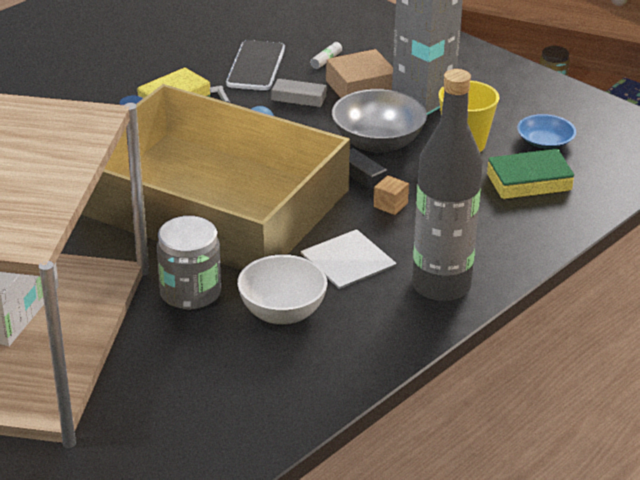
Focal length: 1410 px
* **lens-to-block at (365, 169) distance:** 1.97m
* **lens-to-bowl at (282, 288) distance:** 1.78m
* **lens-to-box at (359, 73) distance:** 2.16m
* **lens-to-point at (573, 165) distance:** 2.03m
